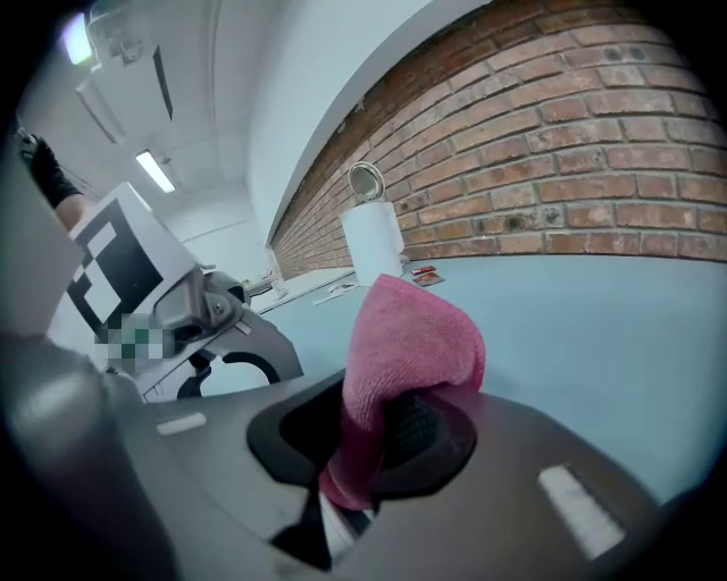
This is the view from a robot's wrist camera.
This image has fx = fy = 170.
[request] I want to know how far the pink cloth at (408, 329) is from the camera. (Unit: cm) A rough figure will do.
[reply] I'd say 9 cm.
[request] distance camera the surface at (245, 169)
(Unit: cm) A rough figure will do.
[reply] Close to 243 cm.
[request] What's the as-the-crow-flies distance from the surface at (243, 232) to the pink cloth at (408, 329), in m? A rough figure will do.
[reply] That's roughly 4.06 m.
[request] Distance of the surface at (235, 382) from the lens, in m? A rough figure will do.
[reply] Looks like 0.20 m.
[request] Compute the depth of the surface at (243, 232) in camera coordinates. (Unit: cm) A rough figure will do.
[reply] Around 303 cm.
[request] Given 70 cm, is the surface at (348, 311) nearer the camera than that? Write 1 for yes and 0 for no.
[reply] 1
